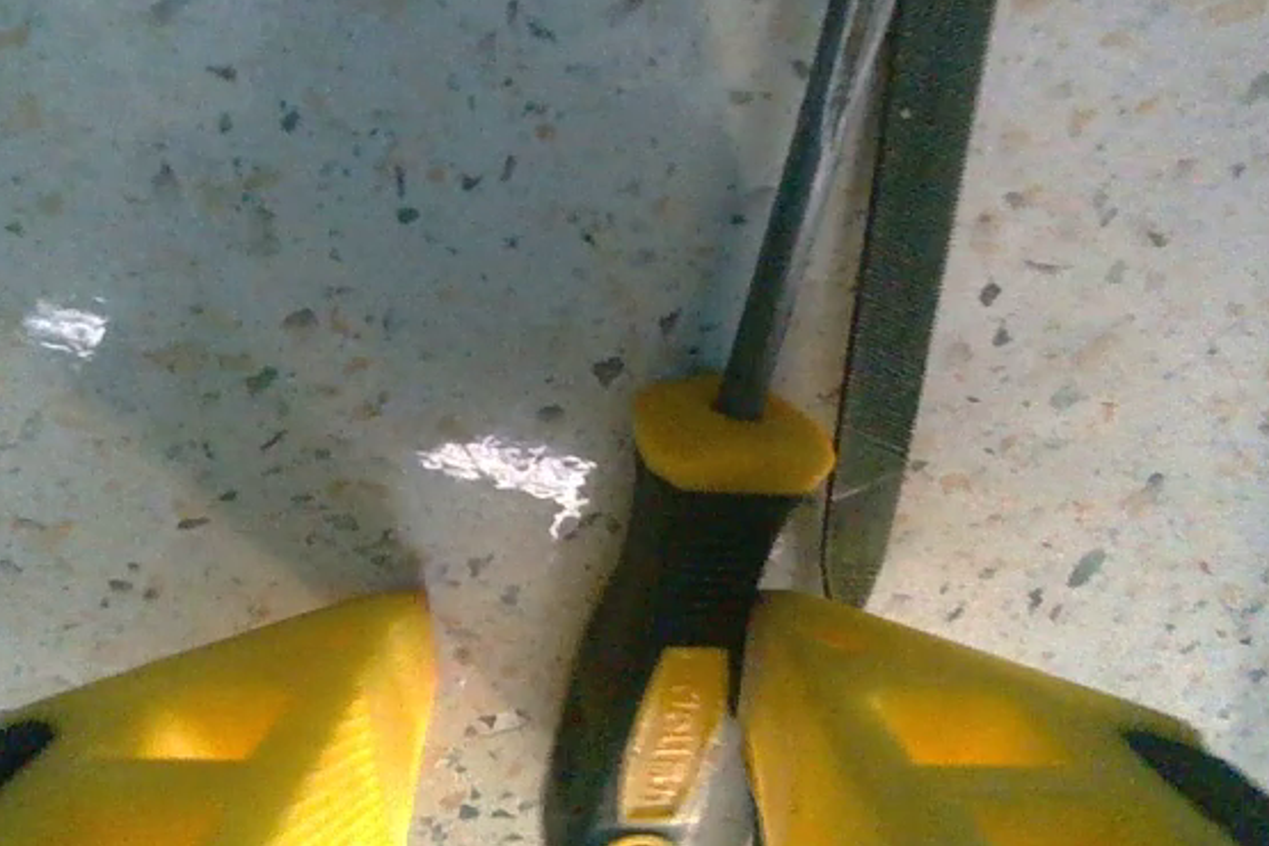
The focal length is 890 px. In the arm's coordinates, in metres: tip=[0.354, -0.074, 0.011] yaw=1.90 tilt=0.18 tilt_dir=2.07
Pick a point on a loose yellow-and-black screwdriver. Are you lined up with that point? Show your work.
Loose yellow-and-black screwdriver: at (728, 440)
Going straight down, the gripper lands at: (583, 636)
Error right in the image ≈ 0.011 m
Error up in the image ≈ 0.027 m
Image right, in the arm's axes = (cos(yaw), sin(yaw)) = (cos(1.90), sin(1.90)) = (-0.323, 0.946)
Image up, in the arm's axes = (-sin(yaw), cos(yaw)) = (-0.946, -0.323)
Move = error right × image right + error up × image up = 0.011 × (-0.323, 0.946) + 0.027 × (-0.946, -0.323) = (-0.029, 0.002) m
Goal = tip + move = (0.354, -0.074) + (-0.029, 0.002) = (0.325, -0.072) m
Distance to move = √((-0.029)² + 0.002²) = 0.029 m
Lined up (within 0.02 m)? 0.029 ≥ 0.02, so no
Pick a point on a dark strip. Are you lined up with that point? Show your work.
Dark strip: at (934, 149)
Going straight down, the gripper lands at: (583, 636)
Error right in the image ≈ 0.029 m
Error up in the image ≈ 0.050 m
Image right, in the arm's axes = (cos(yaw), sin(yaw)) = (cos(1.90), sin(1.90)) = (-0.323, 0.946)
Image up, in the arm's axes = (-sin(yaw), cos(yaw)) = (-0.946, -0.323)
Move = error right × image right + error up × image up = 0.029 × (-0.323, 0.946) + 0.050 × (-0.946, -0.323) = (-0.057, 0.011) m
Goal = tip + move = (0.354, -0.074) + (-0.057, 0.011) = (0.297, -0.063) m
Distance to move = √((-0.057)² + 0.011²) = 0.058 m
Lined up (within 0.02 m)? 0.058 ≥ 0.02, so no
